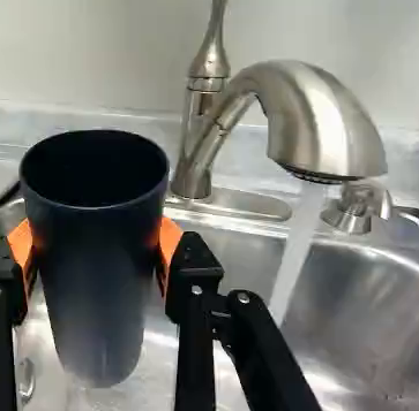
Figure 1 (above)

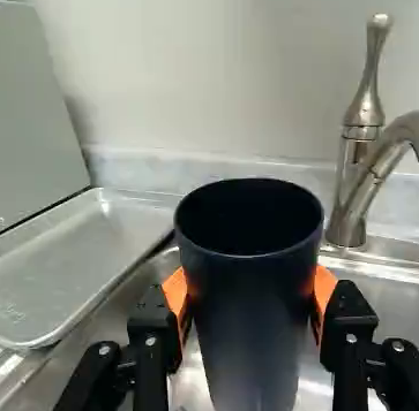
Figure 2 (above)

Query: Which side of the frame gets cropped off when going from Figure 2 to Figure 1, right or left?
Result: Left.
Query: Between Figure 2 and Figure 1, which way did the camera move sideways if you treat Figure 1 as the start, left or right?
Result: Left.
